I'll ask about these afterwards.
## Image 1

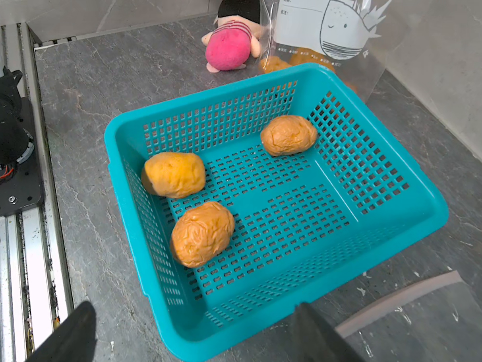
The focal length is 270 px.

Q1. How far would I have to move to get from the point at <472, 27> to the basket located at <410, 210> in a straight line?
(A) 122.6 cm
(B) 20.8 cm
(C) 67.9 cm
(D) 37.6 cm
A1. D

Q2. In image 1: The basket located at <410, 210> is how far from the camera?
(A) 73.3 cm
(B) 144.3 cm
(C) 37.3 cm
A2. C

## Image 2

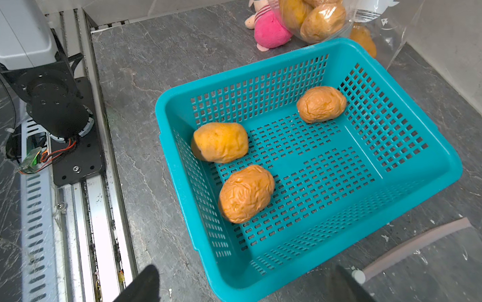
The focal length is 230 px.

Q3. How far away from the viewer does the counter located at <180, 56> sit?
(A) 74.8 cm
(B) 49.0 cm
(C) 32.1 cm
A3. B

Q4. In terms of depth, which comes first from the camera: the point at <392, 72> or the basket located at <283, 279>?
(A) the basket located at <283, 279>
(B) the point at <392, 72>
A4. A

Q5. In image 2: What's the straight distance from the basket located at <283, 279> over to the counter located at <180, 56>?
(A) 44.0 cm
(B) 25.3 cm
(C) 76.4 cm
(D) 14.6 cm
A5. A

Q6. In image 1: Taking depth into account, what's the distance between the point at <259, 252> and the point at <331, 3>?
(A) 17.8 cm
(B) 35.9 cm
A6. B

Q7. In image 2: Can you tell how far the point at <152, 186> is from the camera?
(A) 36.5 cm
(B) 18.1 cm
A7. A

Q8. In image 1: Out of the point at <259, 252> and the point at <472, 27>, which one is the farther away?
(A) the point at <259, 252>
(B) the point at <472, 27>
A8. B

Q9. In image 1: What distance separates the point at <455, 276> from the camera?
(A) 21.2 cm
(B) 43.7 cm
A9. B

